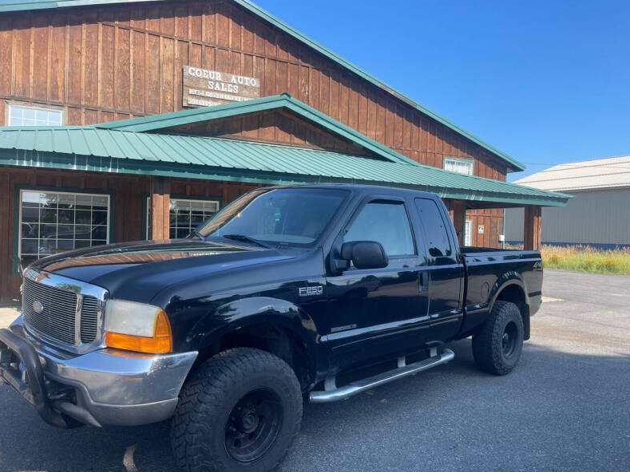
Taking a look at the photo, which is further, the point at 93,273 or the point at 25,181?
the point at 25,181

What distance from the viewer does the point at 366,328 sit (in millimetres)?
3690

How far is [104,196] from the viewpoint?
34.4 ft

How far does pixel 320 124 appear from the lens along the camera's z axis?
11.8 meters

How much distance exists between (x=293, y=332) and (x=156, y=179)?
5538mm

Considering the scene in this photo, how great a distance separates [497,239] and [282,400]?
19982 mm

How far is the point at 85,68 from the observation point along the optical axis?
1183 centimetres

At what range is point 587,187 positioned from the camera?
35359 mm

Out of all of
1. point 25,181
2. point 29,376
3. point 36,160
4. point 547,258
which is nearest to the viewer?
point 29,376

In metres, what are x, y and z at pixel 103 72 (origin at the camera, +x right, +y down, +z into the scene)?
(-5.35, -4.15, 12.06)

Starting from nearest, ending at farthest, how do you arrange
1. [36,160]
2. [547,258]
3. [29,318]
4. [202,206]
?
[29,318]
[36,160]
[202,206]
[547,258]

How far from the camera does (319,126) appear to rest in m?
12.0

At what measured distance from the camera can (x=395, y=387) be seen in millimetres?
4923

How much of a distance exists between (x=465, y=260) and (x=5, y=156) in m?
6.30

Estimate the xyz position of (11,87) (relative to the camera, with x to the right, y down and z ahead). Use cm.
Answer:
(-698, -342, 1096)

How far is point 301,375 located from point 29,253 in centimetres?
872

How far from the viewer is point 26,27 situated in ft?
36.8

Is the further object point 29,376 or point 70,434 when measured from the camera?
point 70,434

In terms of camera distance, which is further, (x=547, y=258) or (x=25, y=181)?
(x=547, y=258)

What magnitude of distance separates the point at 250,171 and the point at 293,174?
809 millimetres

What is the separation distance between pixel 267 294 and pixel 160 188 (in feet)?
18.4

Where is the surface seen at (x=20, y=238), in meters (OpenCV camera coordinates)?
(-6.02, 0.06, 9.74)

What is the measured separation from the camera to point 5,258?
9711 mm
